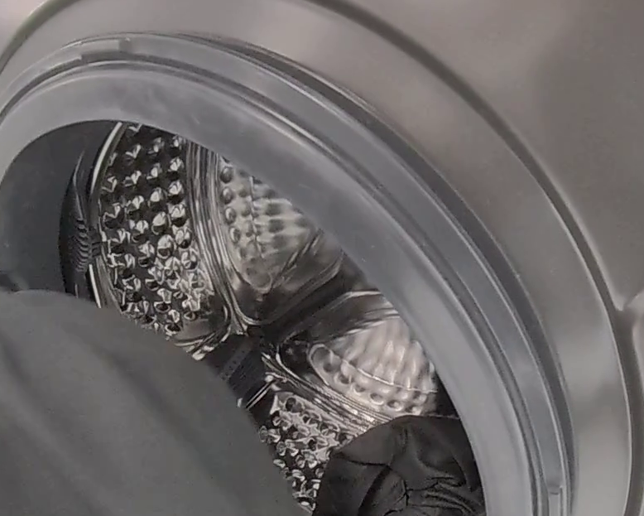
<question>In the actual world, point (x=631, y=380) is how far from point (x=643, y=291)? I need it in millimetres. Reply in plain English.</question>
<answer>I get 20 mm.</answer>
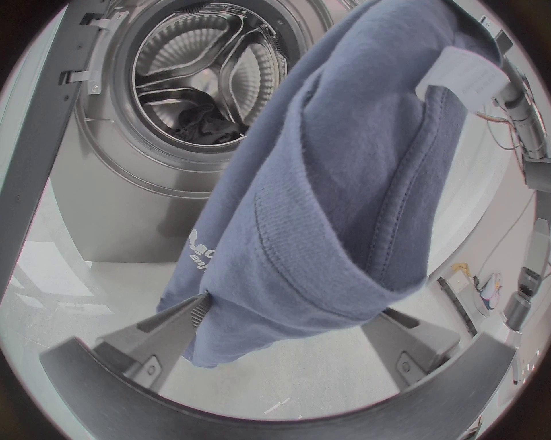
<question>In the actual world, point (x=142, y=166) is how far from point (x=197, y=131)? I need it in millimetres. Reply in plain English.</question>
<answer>I get 157 mm.</answer>
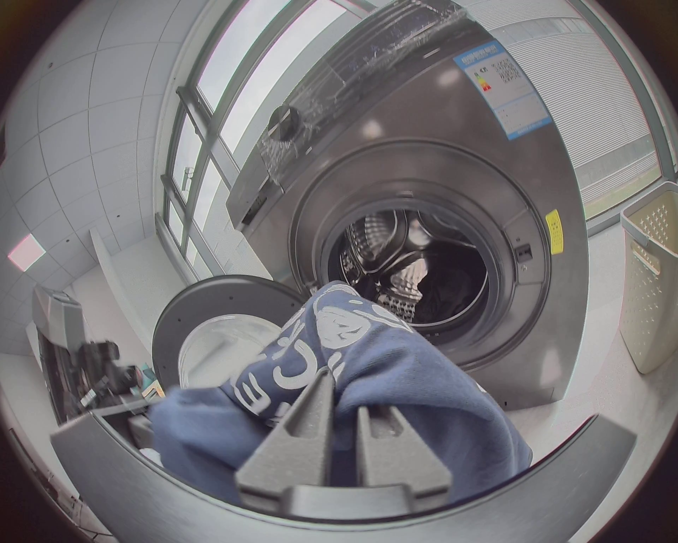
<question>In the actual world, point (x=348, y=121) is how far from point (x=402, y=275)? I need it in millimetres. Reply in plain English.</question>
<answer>I get 503 mm.</answer>
